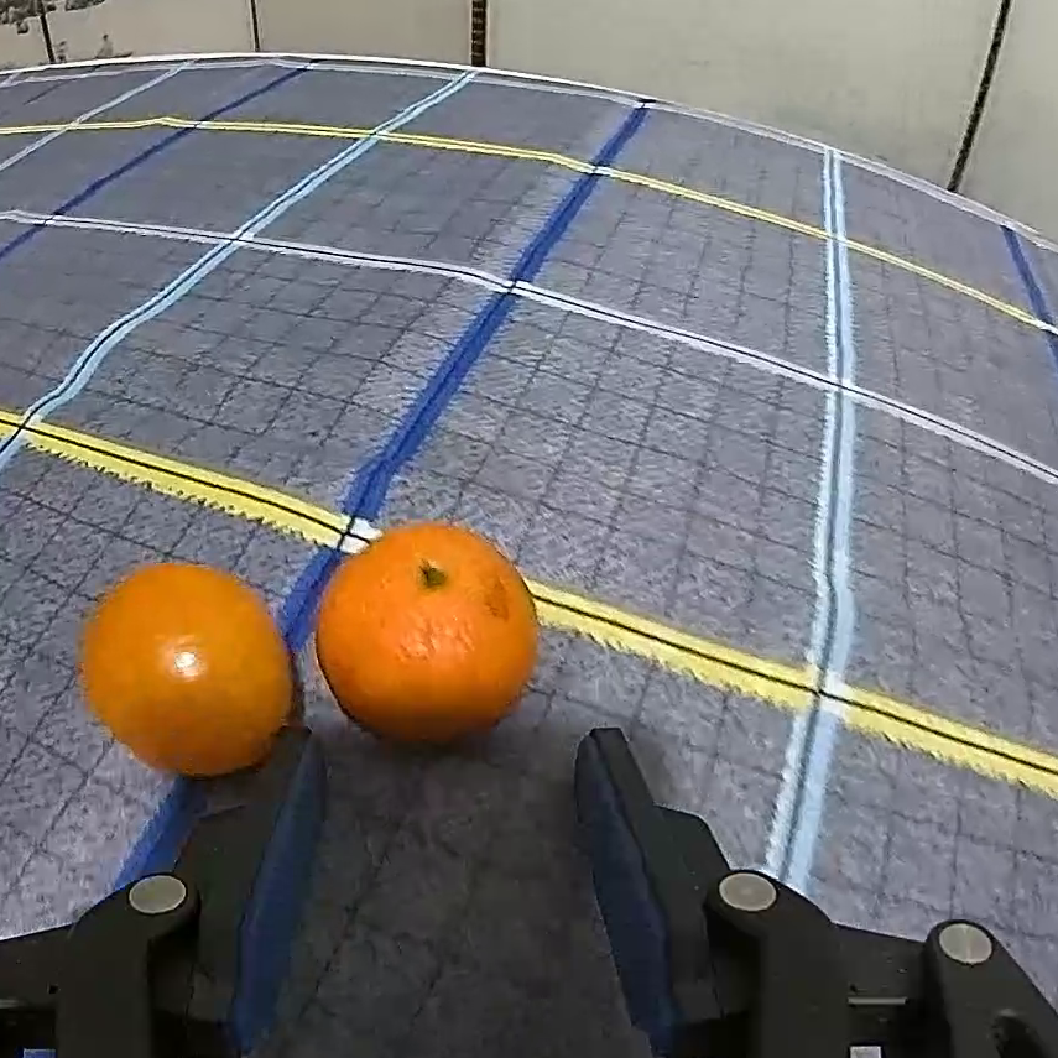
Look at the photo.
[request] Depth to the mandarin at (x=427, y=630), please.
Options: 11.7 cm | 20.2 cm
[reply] 11.7 cm
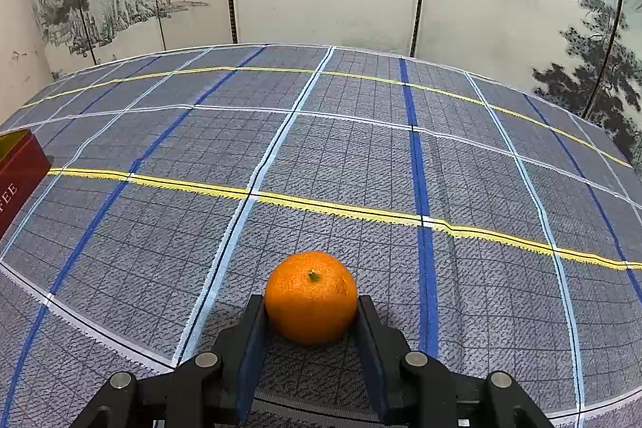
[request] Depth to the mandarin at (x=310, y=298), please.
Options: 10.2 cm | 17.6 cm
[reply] 10.2 cm
